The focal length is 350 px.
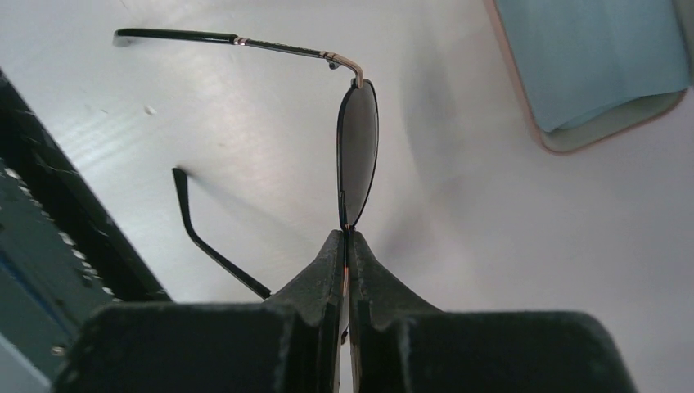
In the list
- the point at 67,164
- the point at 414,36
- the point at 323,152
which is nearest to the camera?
the point at 414,36

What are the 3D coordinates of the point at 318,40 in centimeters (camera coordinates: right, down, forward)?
(-1.6, -8.1, 18.1)

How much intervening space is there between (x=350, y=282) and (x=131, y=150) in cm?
19.2

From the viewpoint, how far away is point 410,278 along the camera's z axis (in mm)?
238

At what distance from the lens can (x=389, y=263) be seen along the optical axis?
234 millimetres

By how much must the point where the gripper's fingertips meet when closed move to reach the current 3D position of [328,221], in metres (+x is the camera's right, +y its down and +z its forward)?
(-0.012, -0.001, 0.076)

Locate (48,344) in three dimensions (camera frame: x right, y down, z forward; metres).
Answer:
(-0.250, 0.122, 0.289)

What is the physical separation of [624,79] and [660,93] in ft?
0.053

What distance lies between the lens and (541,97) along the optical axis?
0.588 ft

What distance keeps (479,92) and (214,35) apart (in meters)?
0.144

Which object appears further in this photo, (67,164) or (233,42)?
(67,164)

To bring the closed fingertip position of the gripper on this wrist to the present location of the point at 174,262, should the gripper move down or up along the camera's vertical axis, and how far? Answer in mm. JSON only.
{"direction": "down", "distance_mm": 30}

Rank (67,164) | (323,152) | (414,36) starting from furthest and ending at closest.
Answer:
(67,164)
(323,152)
(414,36)

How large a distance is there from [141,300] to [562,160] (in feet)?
1.051

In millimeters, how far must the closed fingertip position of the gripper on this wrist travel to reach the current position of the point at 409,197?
76

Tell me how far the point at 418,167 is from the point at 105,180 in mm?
200

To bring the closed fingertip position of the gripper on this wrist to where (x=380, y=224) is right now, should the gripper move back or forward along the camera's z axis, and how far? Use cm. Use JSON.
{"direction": "forward", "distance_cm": 7.3}

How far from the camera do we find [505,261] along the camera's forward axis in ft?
0.741

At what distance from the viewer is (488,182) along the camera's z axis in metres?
0.205

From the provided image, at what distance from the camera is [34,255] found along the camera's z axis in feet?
0.834

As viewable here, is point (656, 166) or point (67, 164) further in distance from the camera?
point (67, 164)

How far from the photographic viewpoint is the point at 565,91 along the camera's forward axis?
0.177 meters

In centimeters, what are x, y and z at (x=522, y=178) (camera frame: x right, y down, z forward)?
(9.9, -1.0, 20.2)

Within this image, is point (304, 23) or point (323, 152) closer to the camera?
point (304, 23)

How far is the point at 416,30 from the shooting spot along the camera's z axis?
0.175 m

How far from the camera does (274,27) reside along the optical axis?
0.180m

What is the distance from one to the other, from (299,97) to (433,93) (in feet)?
0.239
